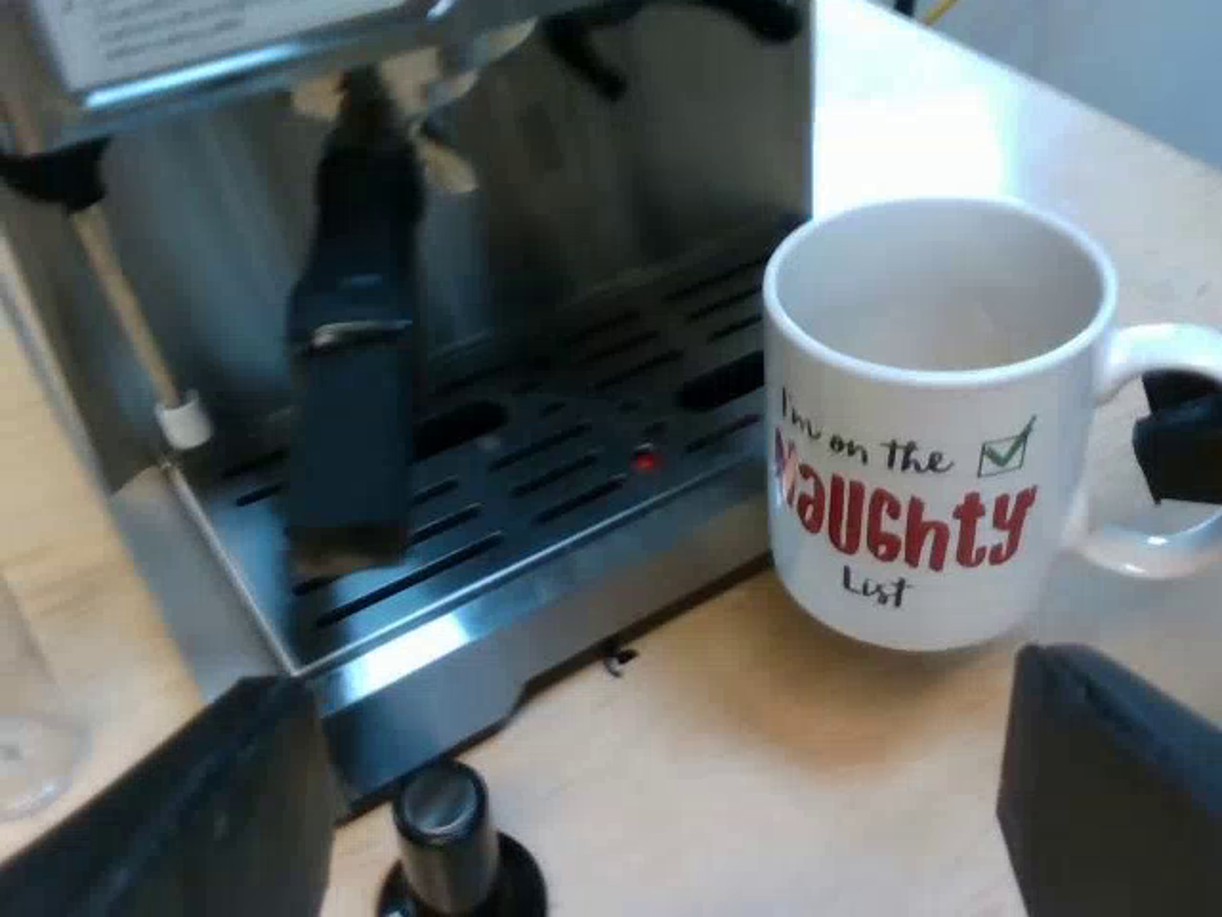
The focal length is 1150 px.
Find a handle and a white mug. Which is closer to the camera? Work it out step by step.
Handle: at (1129, 551), depth ≈ 31.6 cm
White mug: at (936, 421), depth ≈ 25.6 cm
Depths: 25.6 < 31.6
Closer to the camera: white mug
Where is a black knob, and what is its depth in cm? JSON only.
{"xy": [443, 826], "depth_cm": 28.9}
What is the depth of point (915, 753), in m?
0.387
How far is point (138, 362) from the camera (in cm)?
36.9
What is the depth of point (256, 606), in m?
0.355
